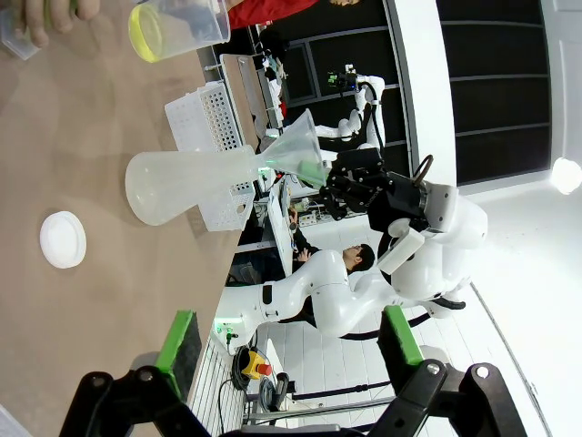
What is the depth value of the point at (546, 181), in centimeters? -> The camera is 443.0 centimeters from the point at (546, 181).
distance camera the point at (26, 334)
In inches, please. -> Estimated at 7.5 inches.
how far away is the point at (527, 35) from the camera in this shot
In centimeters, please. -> It's roughly 336.6 centimeters from the lens.
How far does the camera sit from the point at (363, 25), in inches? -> Around 145.5 inches.
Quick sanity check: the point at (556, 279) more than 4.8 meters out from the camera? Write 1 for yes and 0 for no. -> 0
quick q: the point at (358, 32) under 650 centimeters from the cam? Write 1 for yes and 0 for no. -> 1
